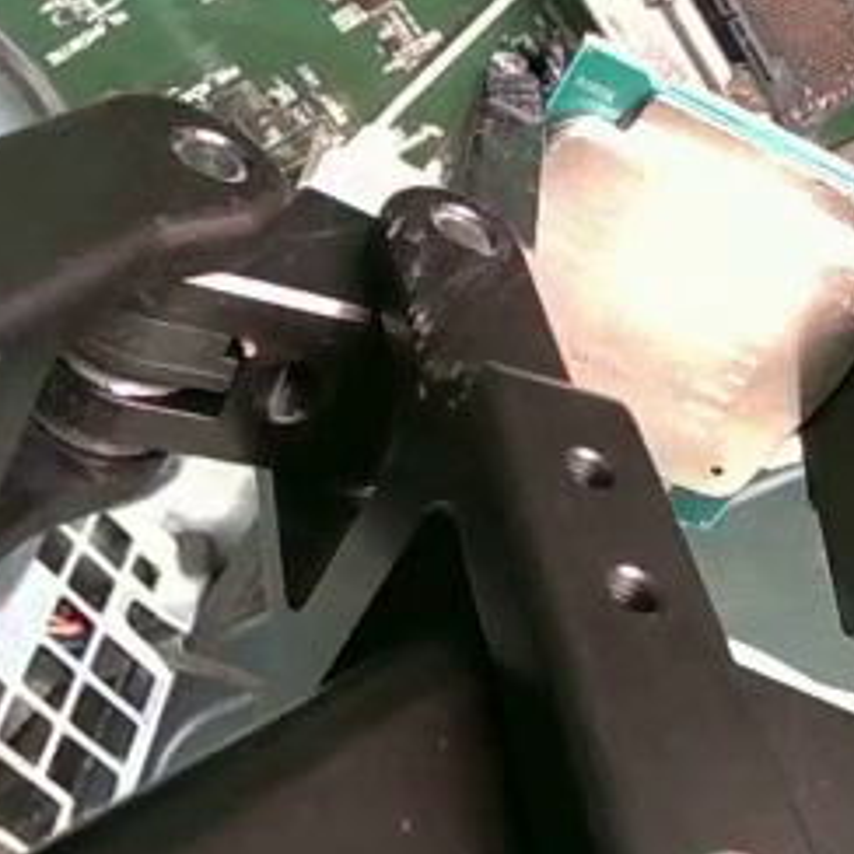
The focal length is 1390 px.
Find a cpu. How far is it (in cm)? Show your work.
Location: (722, 267)
Edge pixels: (524, 126), (836, 380)
Span in the image = sqrt((836 - 524)**2 + (380 - 126)**2) = 402 px
Physical span ~ 4.4 cm
Depth = focal length * physical span / span in the image = 1390 * 4.4 / 402 = 15.2 cm
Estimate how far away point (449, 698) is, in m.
0.077
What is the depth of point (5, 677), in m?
0.267
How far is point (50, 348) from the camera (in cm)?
9.2
